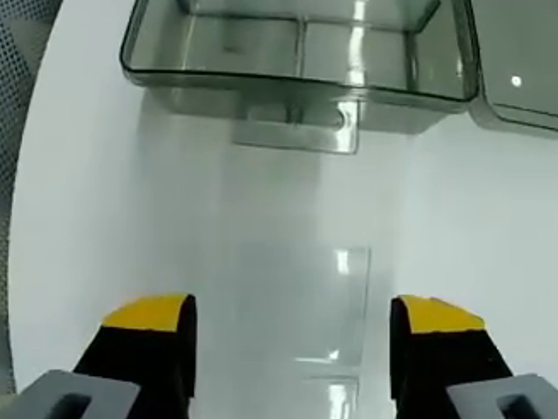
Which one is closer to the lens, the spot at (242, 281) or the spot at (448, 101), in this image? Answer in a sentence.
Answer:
The spot at (448, 101) is nearer.
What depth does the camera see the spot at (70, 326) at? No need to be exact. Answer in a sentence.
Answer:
I'd estimate 5 in.
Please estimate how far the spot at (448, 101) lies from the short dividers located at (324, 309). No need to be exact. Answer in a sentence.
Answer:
It comes to 3 in.
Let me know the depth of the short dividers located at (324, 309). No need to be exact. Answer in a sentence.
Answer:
Its depth is about 5 in.
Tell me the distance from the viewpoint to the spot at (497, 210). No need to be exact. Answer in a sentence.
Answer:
That's 5 in.
